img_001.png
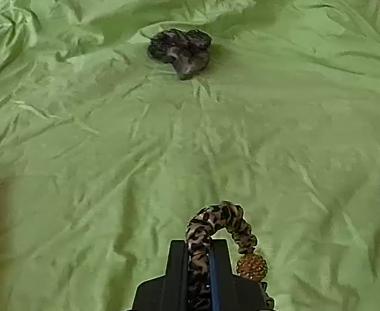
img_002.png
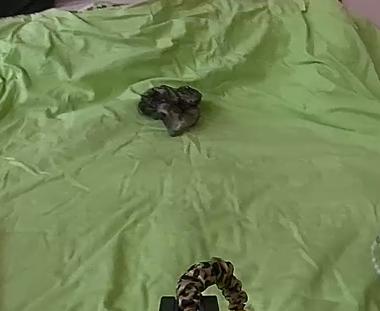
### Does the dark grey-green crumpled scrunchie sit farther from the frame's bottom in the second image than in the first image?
No.

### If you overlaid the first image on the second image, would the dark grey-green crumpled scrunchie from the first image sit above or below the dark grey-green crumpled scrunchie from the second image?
Above.

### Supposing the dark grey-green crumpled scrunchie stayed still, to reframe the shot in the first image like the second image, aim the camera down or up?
Up.

